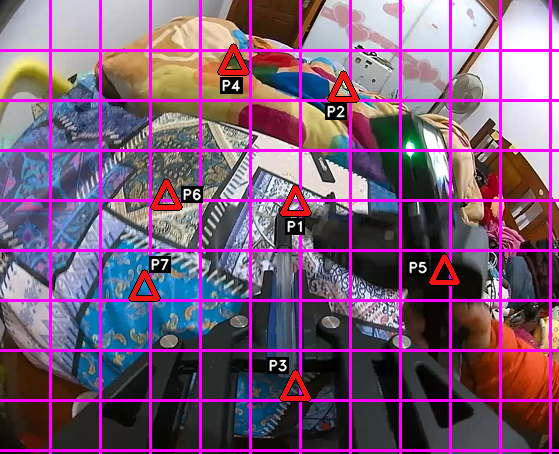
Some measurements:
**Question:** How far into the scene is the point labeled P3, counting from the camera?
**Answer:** Roughly 220 mm

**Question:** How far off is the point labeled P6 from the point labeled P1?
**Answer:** Roughly 172 mm

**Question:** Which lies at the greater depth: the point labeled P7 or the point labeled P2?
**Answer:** The point labeled P2

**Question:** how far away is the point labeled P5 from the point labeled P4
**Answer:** Roughly 578 mm

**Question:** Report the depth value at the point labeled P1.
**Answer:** Roughly 317 mm

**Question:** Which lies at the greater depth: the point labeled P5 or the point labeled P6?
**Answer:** The point labeled P6

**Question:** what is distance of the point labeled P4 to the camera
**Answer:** Roughly 434 mm

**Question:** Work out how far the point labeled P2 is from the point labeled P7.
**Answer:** Roughly 980 mm

